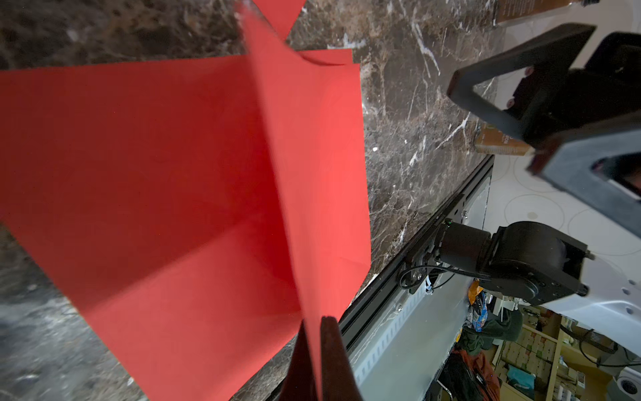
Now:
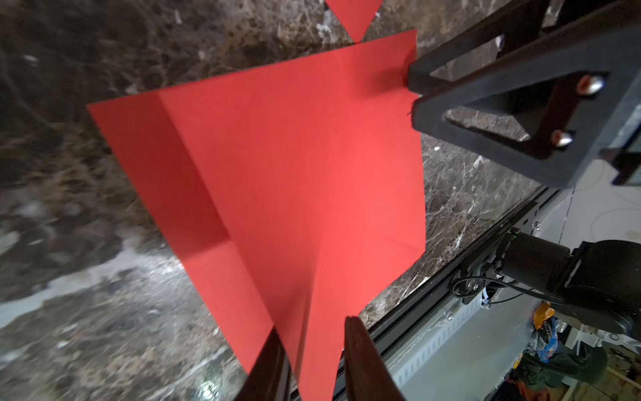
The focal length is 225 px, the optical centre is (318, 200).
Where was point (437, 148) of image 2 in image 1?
[375, 149]
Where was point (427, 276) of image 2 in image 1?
[375, 273]
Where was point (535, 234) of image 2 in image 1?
[464, 222]
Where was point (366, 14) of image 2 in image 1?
[292, 9]
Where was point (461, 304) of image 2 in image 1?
[408, 294]
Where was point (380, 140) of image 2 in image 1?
[318, 142]
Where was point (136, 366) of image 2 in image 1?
out of view
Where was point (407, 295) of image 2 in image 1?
[358, 295]
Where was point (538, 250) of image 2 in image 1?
[467, 237]
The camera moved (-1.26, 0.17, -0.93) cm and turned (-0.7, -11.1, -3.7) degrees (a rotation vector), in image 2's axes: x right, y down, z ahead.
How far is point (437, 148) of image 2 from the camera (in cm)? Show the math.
In image 1: (375, 149)
Lens distortion: small
Without the rotation = (375, 149) rotated by (0.7, 11.1, 3.7) degrees = (428, 148)
Disparity in x = 428 − 437 = -9 px, too small to triangulate
Depth by eye ≈ 20.4 cm
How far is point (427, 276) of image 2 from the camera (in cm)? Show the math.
In image 1: (375, 273)
Lens distortion: small
Without the rotation = (375, 273) rotated by (0.7, 11.1, 3.7) degrees = (419, 280)
Disparity in x = 419 − 427 = -8 px, too small to triangulate
Depth by eye ≈ 25.8 cm
